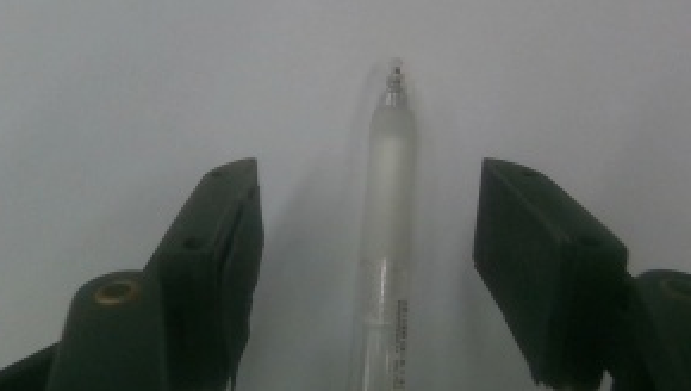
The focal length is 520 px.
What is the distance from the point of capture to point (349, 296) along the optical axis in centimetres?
12.5

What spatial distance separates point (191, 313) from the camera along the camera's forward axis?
0.070 m

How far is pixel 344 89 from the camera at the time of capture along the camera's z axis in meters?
0.140

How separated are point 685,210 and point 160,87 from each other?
0.462 feet

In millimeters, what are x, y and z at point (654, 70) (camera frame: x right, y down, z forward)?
(86, -35, 147)

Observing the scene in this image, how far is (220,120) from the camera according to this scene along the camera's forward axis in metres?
0.136

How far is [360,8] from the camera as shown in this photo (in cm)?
14.8

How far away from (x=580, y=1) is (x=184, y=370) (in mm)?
147

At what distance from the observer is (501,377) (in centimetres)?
12.1

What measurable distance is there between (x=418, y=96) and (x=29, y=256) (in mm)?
107

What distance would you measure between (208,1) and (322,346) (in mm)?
101

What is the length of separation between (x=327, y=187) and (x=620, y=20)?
10.0 cm

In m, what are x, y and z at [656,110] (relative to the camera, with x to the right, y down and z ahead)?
(0.085, -0.023, 0.143)

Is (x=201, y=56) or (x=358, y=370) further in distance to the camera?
(x=201, y=56)

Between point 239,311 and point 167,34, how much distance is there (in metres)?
0.095

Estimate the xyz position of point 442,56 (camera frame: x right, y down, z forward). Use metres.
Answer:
(0.027, -0.039, 0.145)

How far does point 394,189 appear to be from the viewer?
0.429 feet

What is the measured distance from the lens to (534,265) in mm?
79

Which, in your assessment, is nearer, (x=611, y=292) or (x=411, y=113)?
(x=611, y=292)

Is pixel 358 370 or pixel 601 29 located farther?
pixel 601 29

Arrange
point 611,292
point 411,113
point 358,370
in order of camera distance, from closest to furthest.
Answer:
point 611,292 < point 358,370 < point 411,113

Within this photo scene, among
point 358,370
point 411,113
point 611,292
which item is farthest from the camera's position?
point 411,113

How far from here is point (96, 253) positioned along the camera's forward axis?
0.406ft
